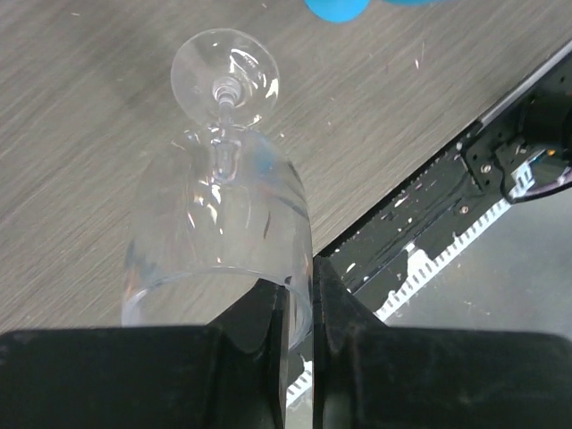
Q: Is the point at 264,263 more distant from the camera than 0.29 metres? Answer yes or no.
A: no
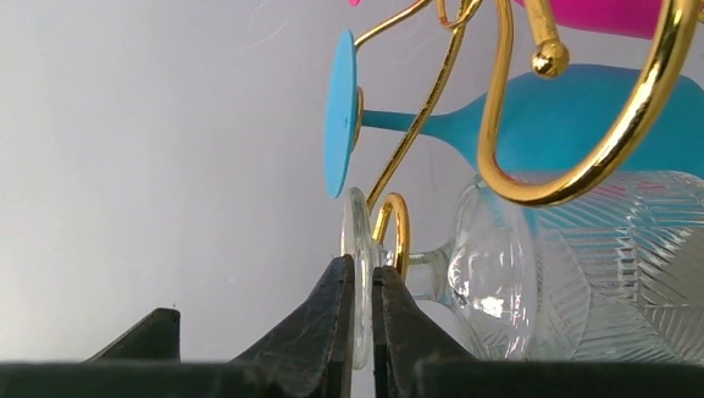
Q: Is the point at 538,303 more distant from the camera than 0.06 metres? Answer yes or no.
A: yes
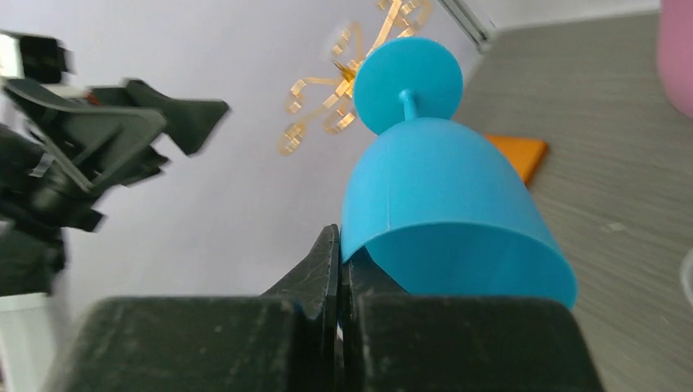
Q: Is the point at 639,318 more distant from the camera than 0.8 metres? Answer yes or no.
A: no
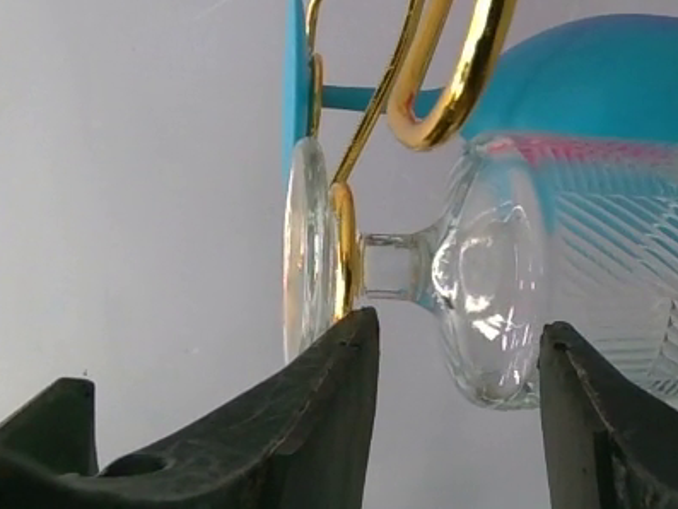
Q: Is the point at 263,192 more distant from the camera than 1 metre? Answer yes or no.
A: no
